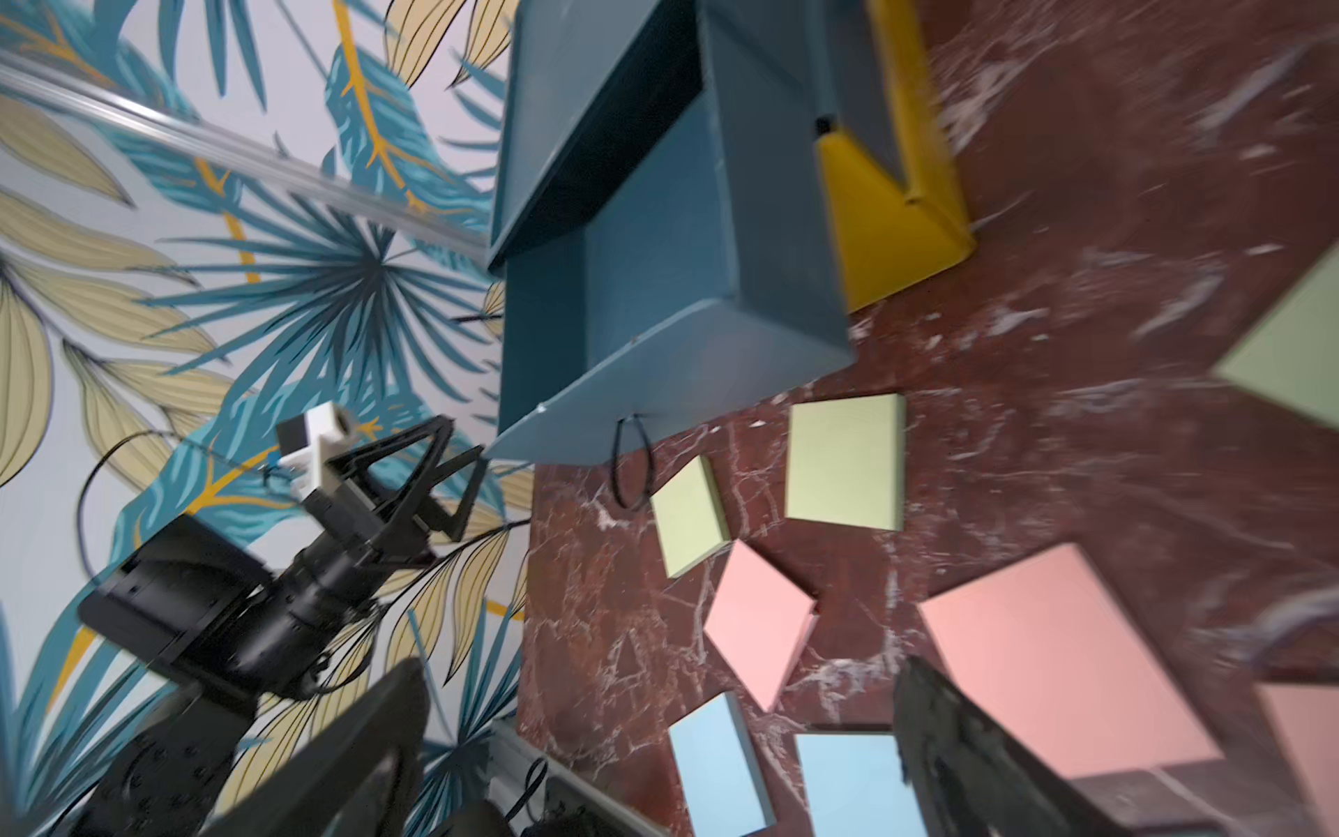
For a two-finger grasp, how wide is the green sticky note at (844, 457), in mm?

79mm

